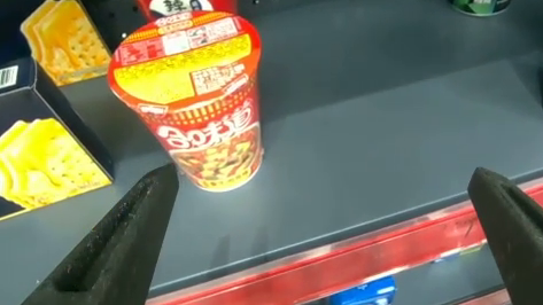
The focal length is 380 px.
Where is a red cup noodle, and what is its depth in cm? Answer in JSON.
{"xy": [196, 98], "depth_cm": 20.8}
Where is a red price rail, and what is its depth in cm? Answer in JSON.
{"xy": [387, 258], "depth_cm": 28.9}
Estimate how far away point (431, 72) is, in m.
0.359
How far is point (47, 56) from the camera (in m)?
0.352
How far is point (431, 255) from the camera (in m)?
0.301
